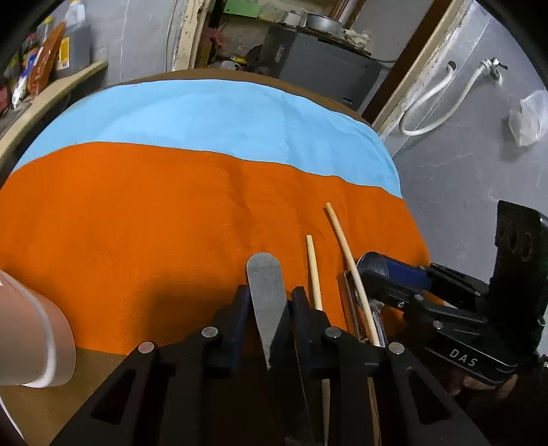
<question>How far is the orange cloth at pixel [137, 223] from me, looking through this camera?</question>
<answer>Approx. 0.11 metres.</answer>
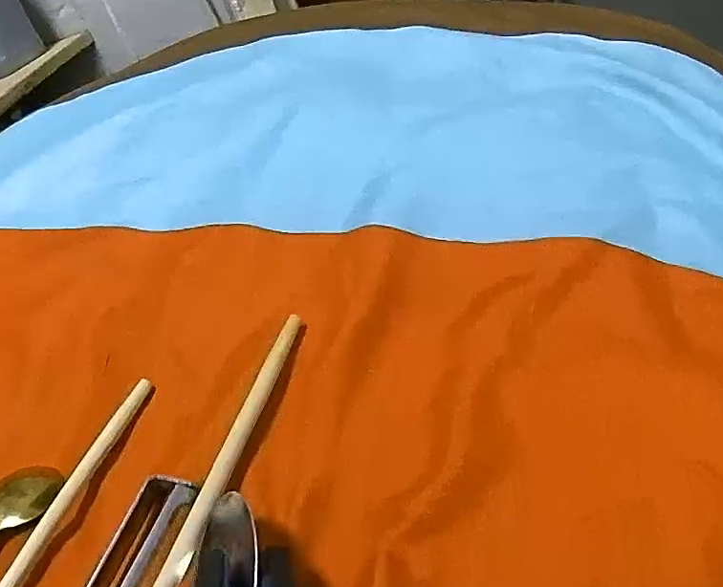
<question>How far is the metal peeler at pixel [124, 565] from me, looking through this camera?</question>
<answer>Approx. 0.12 metres.</answer>
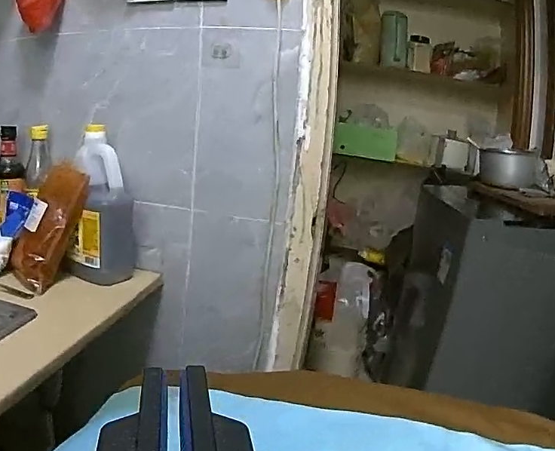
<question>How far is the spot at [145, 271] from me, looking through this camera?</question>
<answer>Approx. 0.78 metres.</answer>
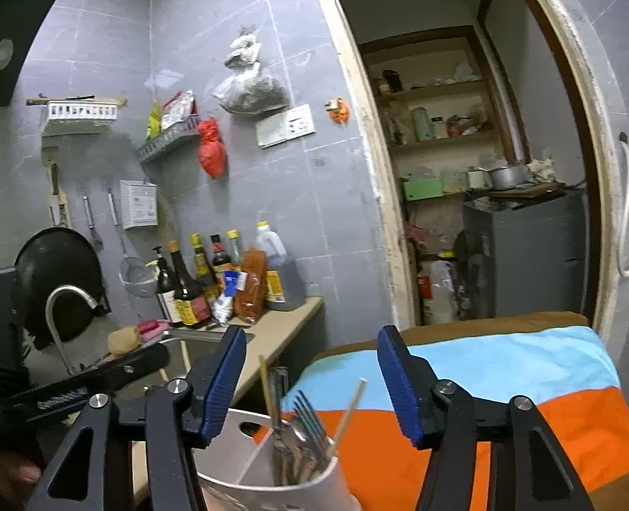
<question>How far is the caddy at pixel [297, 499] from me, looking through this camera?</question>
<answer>Approx. 0.14 metres.</answer>
